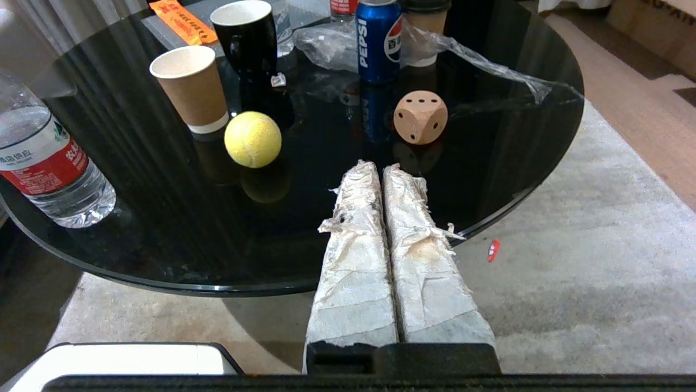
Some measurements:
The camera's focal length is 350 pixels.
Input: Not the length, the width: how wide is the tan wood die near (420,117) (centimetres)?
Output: That'd be about 7 cm.
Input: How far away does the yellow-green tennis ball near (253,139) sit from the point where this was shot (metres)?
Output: Around 0.40 m.
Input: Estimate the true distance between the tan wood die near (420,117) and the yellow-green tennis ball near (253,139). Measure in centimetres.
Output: They're about 20 cm apart.
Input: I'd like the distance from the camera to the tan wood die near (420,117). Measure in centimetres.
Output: Roughly 41 cm from the viewpoint.
